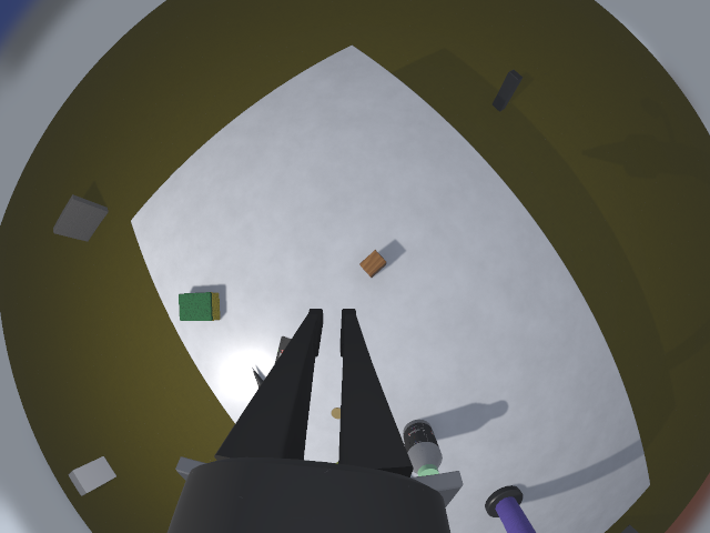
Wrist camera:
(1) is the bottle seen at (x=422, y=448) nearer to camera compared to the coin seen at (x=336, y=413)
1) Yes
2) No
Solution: 1) Yes
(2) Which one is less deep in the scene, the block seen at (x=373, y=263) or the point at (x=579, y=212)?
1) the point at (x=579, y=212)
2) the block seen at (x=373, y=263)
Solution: 2) the block seen at (x=373, y=263)
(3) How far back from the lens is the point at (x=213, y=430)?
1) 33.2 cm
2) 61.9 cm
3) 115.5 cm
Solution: 3) 115.5 cm
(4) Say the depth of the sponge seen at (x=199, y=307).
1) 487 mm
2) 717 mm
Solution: 1) 487 mm
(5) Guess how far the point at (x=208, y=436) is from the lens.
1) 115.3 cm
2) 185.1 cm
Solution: 1) 115.3 cm
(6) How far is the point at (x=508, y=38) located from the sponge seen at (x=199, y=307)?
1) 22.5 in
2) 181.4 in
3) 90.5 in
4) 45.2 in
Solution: 3) 90.5 in
